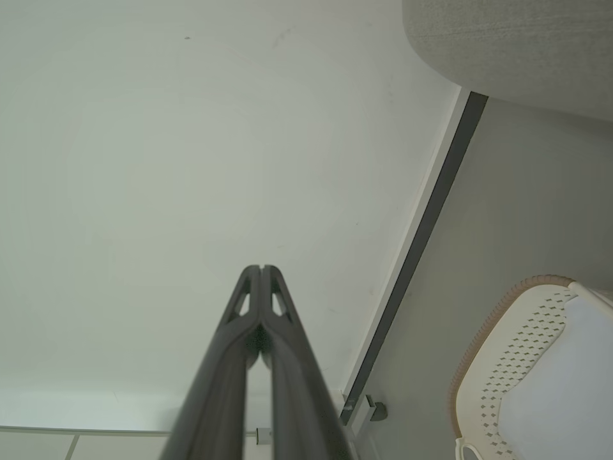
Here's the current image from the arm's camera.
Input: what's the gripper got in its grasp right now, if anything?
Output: Nothing, the fingers are closed together with no object between them.
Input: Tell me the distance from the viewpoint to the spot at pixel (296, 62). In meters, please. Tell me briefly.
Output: 0.590 meters, roughly.
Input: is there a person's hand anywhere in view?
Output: No, there's no hand in view.
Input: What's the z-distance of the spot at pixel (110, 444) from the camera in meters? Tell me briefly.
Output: Approximately 0.705 meters.
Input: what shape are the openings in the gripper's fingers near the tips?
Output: They're narrow and roughly triangular, tapering toward the tips.
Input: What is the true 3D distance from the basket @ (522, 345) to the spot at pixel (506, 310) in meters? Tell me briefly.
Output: The distance is about 0.079 meters.
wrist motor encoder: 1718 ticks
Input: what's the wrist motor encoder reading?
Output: 1718 ticks
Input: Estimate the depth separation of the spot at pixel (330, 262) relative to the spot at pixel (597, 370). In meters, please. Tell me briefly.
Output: My estimate is 0.426 meters.
